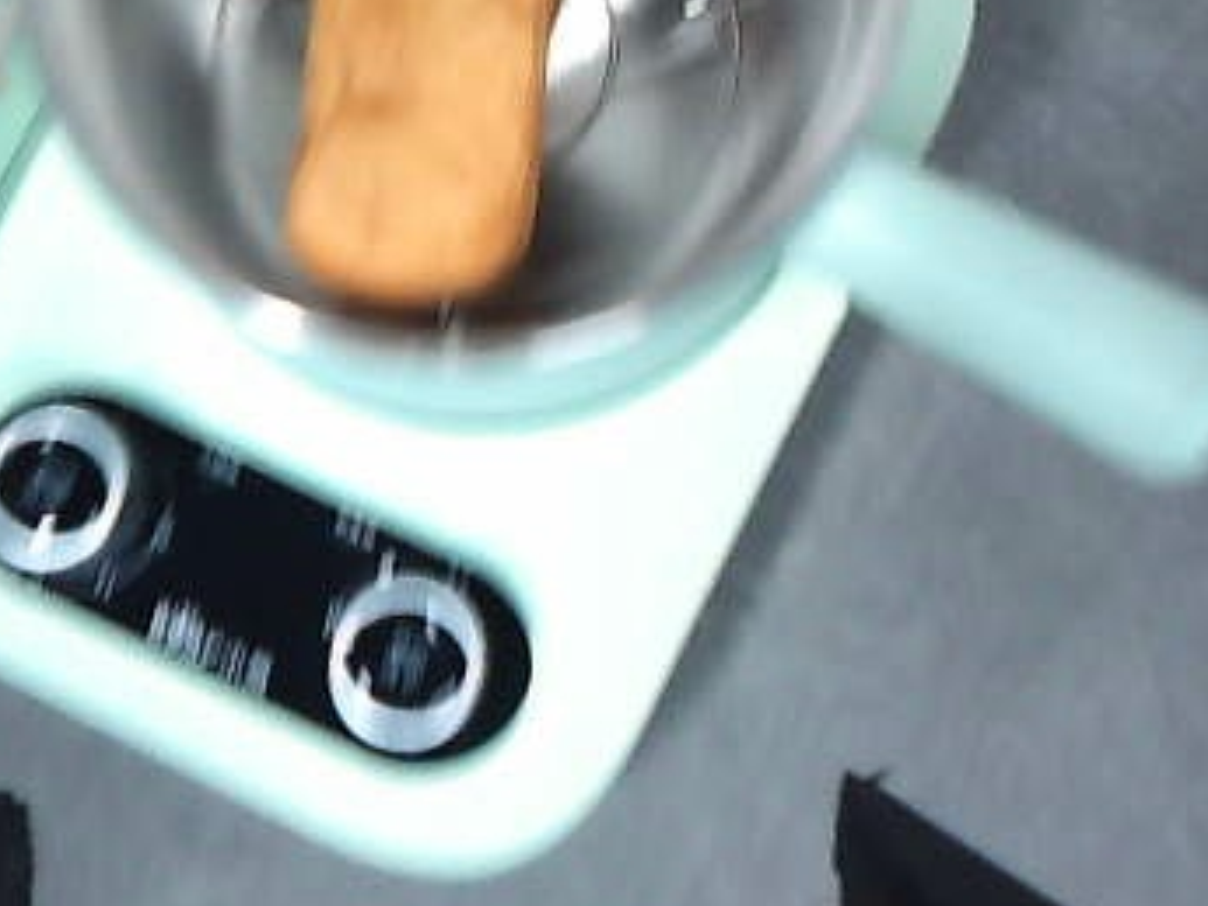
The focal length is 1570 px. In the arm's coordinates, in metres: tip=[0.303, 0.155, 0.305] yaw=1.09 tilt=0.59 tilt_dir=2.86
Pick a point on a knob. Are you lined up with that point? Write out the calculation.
Knob: pixel (407, 659)
Going straight down, the gripper lands at: (556, 818)
Error right in the picture ≈ -0.029 m
Error up in the picture ≈ 0.032 m
Picture right, in the arm's axes = (cos(yaw), sin(yaw)) = (cos(1.09), sin(1.09)) = (0.462, 0.887)
Picture up, in the arm's axes = (-sin(yaw), cos(yaw)) = (-0.887, 0.462)
Move = error right * picture right + error up * picture up = -0.029 * (0.462, 0.887) + 0.032 * (-0.887, 0.462) = (-0.042, -0.011) m
Goal = tip + move = (0.303, 0.155) + (-0.042, -0.011) = (0.261, 0.144) m
Distance to move = sqrt((-0.042)^2 + (-0.011)^2) = 0.043 m
Lined up (within 0.02 m)? 0.043 >= 0.02, so no
